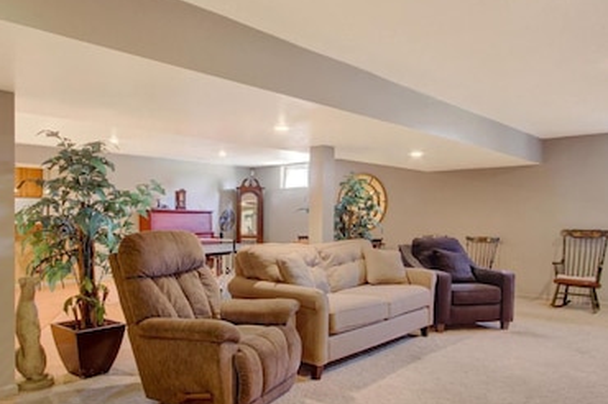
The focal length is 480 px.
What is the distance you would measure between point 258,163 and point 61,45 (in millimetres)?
8313

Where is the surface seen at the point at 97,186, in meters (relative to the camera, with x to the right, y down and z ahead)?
(-1.60, -0.12, 3.63)

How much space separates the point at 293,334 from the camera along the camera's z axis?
338cm

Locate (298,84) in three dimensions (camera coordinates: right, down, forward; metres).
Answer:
(-0.06, -0.86, 3.63)

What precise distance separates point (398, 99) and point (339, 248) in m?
1.57

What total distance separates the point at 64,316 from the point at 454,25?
5.25 metres

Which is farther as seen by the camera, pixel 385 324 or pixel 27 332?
pixel 385 324

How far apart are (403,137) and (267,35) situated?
2352 millimetres

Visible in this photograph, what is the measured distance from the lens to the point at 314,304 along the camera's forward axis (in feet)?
12.0

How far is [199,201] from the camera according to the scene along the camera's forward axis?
1068 cm

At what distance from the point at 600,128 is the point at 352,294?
473cm

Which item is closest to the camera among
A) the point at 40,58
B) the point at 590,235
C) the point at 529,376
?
the point at 40,58

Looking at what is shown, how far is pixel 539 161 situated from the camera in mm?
7816

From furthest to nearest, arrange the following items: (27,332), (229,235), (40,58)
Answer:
1. (229,235)
2. (27,332)
3. (40,58)

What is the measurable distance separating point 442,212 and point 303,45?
6032 millimetres

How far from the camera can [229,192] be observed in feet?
37.0

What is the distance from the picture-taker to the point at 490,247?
27.4 ft

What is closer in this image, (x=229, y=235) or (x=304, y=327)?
(x=304, y=327)

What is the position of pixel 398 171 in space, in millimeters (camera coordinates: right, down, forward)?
(1784, -569, 9570)

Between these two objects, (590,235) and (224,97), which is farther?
(590,235)

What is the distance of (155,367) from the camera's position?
9.76 ft

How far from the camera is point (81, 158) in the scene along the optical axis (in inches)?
142

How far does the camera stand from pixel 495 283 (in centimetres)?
565
